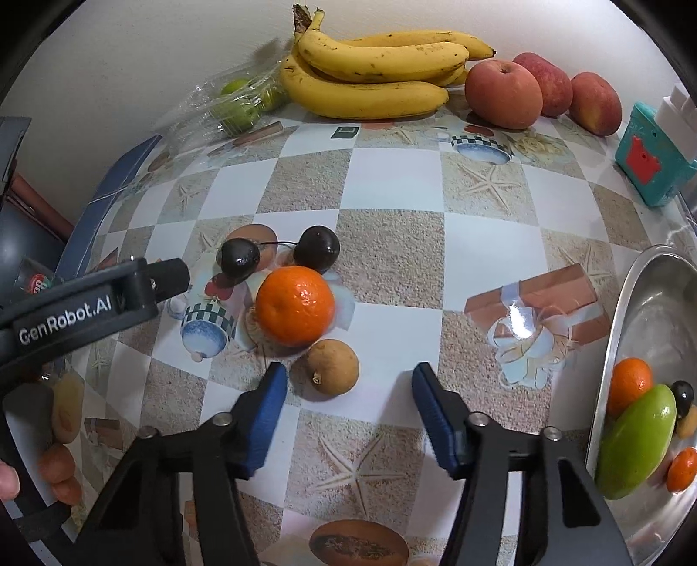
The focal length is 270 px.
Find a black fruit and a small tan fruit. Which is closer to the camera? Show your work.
Black fruit: at (318, 248), depth ≈ 14.1 cm
Small tan fruit: at (332, 362), depth ≈ 11.4 cm
Comparison: 11.4 < 14.1
Closer: small tan fruit
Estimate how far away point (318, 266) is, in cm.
14.5
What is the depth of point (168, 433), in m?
0.139
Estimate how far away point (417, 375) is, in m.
0.110
